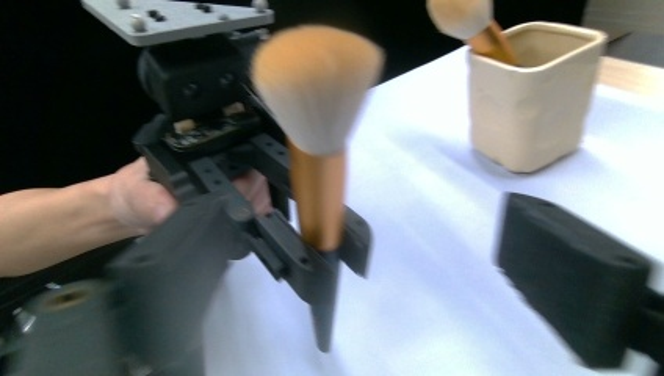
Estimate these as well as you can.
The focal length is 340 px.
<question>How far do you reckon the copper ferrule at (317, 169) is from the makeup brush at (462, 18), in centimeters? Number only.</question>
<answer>24.1</answer>
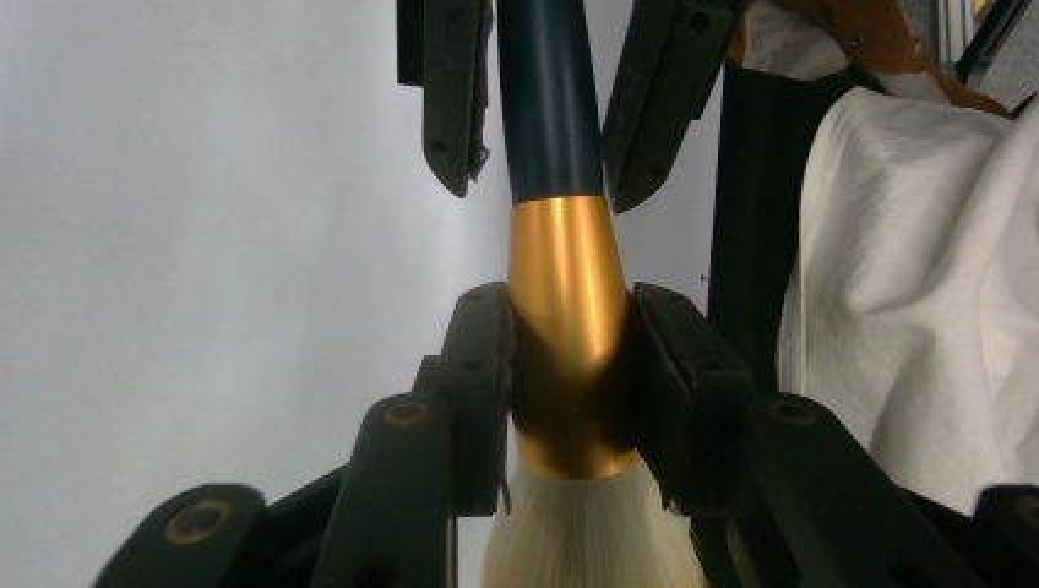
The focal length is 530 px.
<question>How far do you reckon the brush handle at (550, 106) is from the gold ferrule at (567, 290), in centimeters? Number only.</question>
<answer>2.8</answer>
